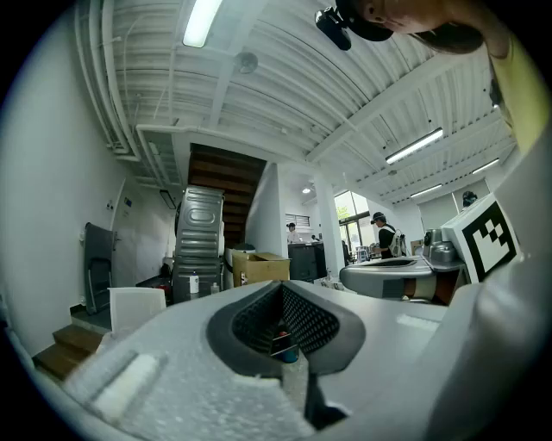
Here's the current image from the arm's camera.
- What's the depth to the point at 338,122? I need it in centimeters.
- I'd say 155.7 centimeters.
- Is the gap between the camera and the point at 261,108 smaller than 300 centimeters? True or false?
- True.
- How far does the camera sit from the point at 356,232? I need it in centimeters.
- It's 642.0 centimeters away.
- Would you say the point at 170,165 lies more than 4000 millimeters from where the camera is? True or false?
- False.
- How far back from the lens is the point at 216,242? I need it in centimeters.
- About 138.0 centimeters.
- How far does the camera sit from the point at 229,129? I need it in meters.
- The camera is 1.525 meters from the point at 229,129.
